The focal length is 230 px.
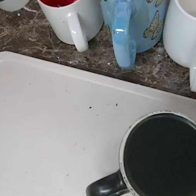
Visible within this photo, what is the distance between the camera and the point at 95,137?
31.2cm

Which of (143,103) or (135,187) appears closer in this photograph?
(135,187)

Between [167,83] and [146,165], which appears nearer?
[146,165]

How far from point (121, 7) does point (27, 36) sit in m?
0.209

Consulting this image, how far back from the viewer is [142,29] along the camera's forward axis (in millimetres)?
295

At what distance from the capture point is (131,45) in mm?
271

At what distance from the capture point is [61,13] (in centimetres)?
31.0

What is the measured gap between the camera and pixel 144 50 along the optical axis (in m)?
0.341

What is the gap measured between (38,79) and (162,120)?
0.222m

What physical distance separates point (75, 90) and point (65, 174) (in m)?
0.112

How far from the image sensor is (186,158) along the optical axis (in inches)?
7.47

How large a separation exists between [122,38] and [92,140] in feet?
0.429

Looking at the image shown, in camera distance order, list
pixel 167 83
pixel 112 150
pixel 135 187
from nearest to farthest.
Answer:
pixel 135 187, pixel 112 150, pixel 167 83

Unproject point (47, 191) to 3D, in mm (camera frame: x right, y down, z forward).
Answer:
(-65, 114, 298)

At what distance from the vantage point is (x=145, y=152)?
0.199m

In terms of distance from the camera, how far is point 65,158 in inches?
12.17

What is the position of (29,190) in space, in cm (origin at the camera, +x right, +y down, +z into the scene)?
(-8.9, 11.4, 30.3)

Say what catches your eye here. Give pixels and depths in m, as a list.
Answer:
- red-lined mug (70, 13): 0.308 m
- tray (20, 139): 0.332 m
